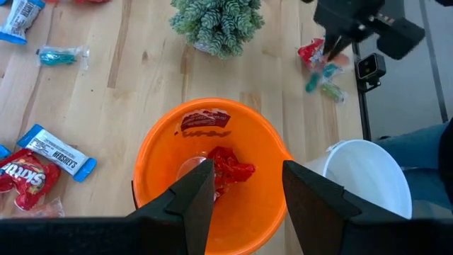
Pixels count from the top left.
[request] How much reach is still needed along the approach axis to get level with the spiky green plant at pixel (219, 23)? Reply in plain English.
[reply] 26.0 cm or so.
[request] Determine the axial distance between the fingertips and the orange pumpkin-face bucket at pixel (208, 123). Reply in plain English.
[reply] Around 18.3 cm forward.
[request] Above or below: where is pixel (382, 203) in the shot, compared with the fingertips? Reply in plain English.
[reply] Pixel (382, 203) appears below the fingertips in the shot.
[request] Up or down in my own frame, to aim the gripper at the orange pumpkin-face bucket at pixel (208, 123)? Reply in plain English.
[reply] In the end effector's frame, the vertical direction toward the orange pumpkin-face bucket at pixel (208, 123) is down.
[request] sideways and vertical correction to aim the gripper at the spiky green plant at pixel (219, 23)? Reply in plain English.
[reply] You'd go 2.4 cm left and 8.6 cm up.
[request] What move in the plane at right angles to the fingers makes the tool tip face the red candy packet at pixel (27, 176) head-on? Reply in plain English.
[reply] 25.6 cm left and 9.2 cm down should do it.
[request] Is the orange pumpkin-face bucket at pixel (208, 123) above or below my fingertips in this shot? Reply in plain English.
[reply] The orange pumpkin-face bucket at pixel (208, 123) appears above the fingertips in the shot.
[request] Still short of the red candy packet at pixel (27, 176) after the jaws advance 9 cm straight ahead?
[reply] yes
